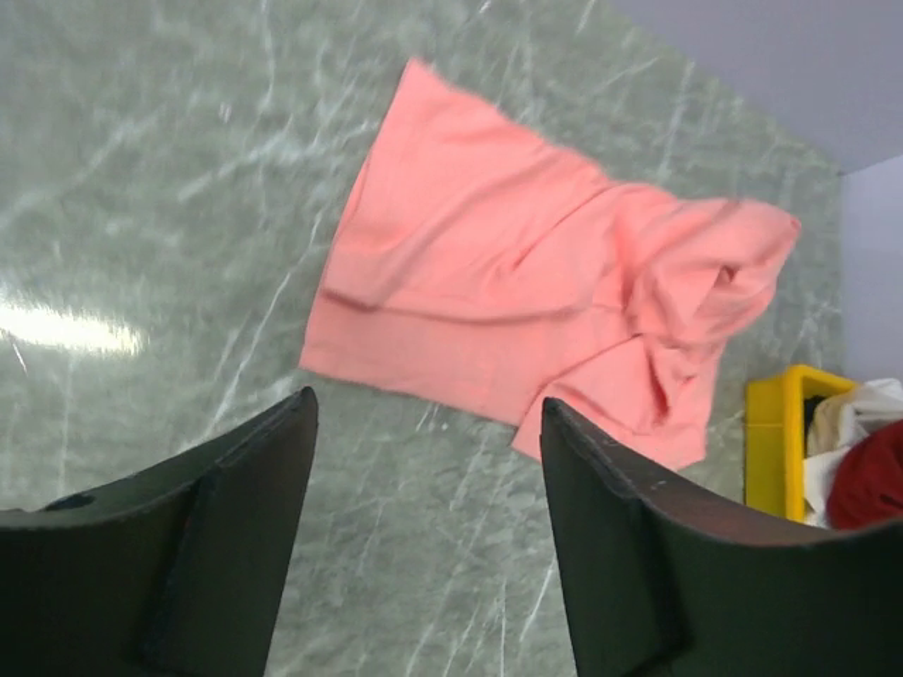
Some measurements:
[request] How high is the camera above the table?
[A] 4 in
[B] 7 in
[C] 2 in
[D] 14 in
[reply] D
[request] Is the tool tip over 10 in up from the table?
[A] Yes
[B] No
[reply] B
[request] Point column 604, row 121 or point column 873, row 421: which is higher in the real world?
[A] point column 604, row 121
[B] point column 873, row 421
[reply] B
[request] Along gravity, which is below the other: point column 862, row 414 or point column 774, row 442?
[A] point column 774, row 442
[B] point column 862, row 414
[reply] A
